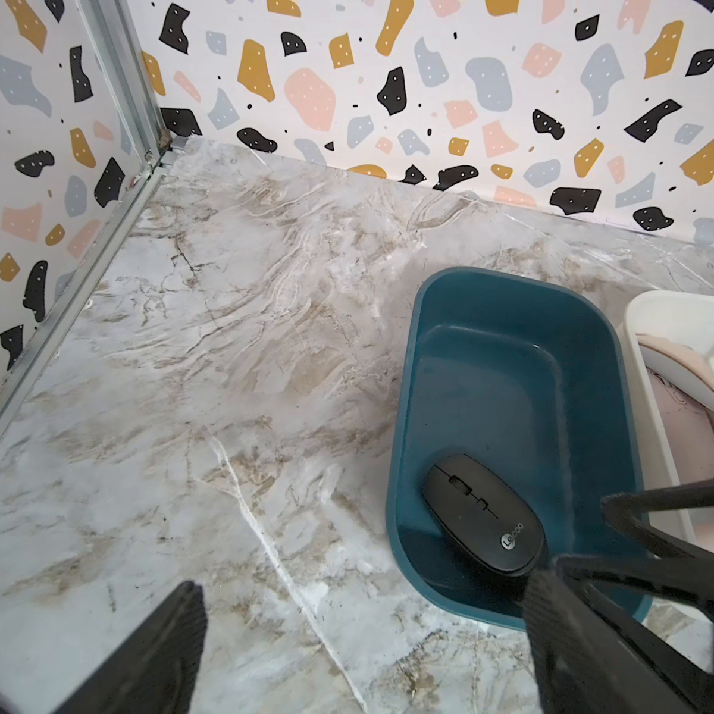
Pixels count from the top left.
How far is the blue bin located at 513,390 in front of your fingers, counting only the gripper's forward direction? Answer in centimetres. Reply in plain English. Moving straight along its axis, the tool tip reaches the level of the blue bin located at 513,390 after 24.7 centimetres.
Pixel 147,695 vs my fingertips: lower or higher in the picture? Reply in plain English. In the picture, pixel 147,695 appears lower than the fingertips.
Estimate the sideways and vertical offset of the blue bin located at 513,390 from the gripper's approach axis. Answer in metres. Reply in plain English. In the tool frame, pointing the fingers straight at the blue bin located at 513,390 calls for a shift of 0.139 metres right and 0.086 metres down.
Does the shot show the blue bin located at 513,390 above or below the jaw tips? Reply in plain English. In the shot, the blue bin located at 513,390 is above the jaw tips.
